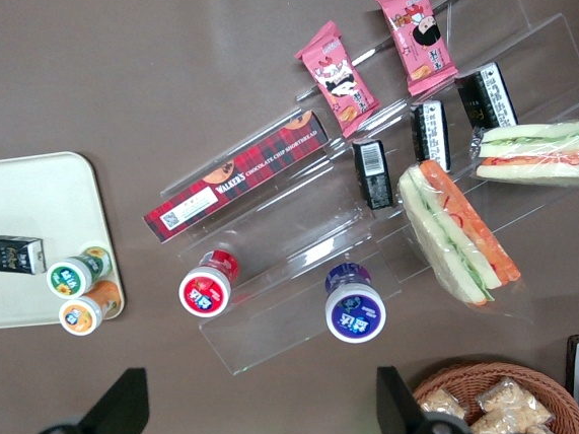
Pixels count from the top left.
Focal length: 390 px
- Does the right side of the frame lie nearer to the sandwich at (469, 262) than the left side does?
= yes
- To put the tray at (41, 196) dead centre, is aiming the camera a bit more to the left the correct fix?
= yes
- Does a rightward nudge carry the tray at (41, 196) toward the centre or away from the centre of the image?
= toward the centre
